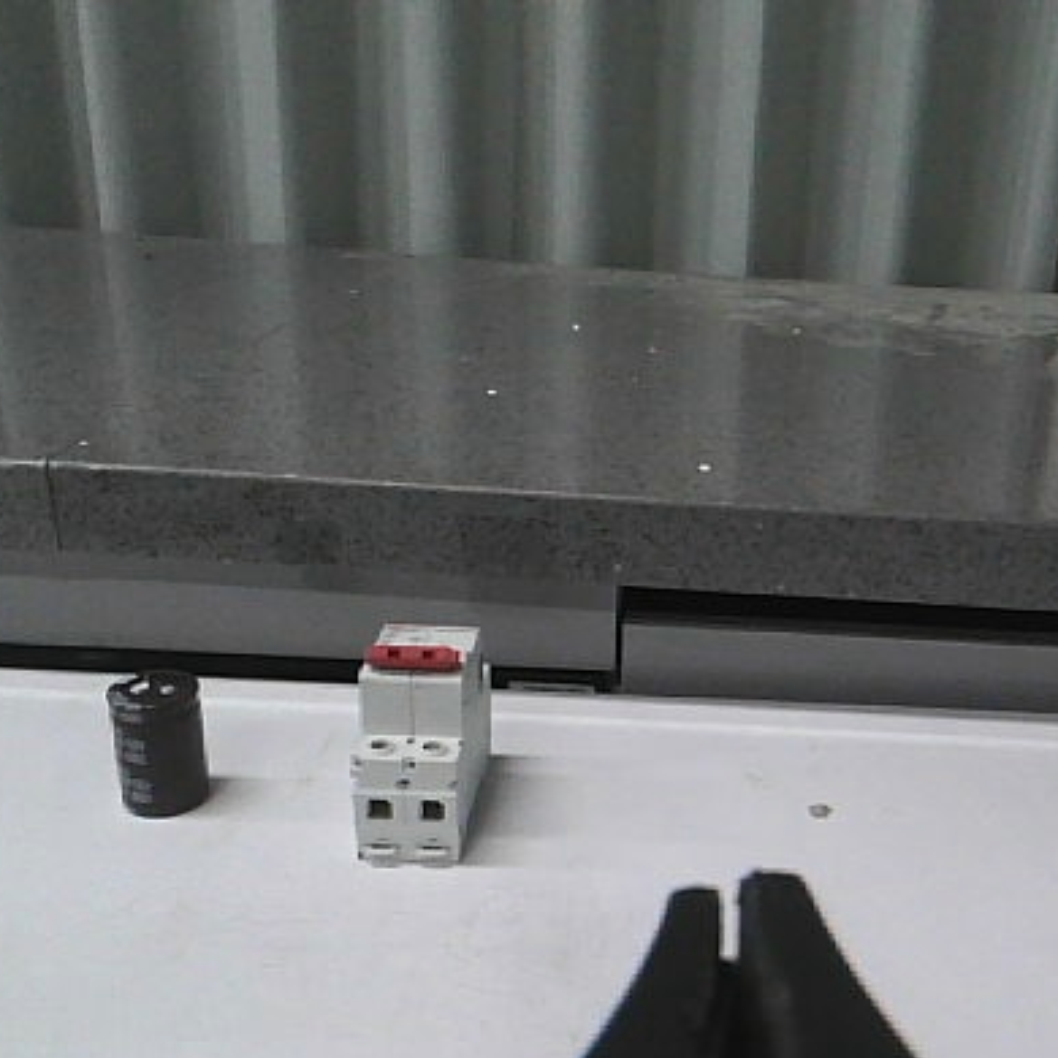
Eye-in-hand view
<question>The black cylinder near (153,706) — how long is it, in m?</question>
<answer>Approx. 0.052 metres</answer>
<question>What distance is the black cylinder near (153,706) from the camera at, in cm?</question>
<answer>Approx. 46.7 centimetres</answer>
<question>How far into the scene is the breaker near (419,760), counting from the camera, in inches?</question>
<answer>Approx. 17.8 inches</answer>
